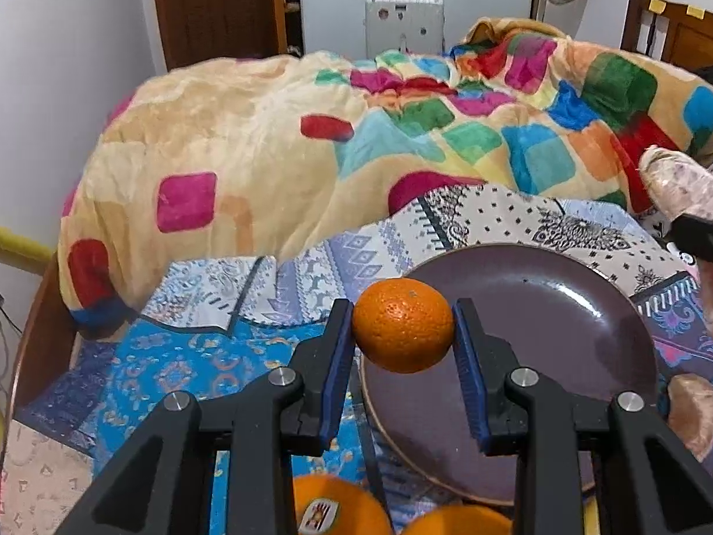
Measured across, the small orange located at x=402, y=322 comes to 30 mm.
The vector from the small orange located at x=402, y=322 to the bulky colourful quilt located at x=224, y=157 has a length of 441 mm.
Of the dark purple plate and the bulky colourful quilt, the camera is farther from the bulky colourful quilt.
